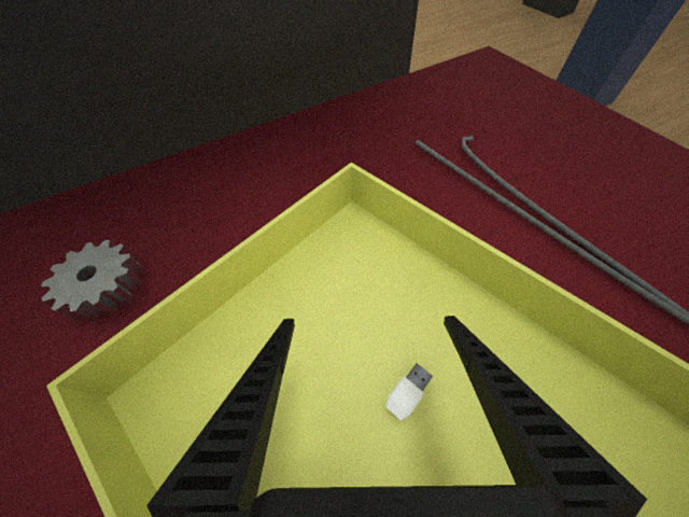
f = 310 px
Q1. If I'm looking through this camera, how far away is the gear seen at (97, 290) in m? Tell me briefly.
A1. I'd estimate 0.215 meters.

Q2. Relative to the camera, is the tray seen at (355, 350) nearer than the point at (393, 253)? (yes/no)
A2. yes

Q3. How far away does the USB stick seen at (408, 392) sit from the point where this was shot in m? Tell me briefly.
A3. The USB stick seen at (408, 392) sits about 0.178 meters away.

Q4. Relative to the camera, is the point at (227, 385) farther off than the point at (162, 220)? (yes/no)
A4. no

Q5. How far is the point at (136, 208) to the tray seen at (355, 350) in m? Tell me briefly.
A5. About 0.243 meters apart.

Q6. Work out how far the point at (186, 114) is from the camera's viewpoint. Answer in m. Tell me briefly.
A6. Roughly 0.472 meters from the viewpoint.

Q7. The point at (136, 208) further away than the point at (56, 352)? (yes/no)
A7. yes

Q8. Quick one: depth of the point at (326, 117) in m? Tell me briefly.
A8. Its depth is about 0.352 meters.

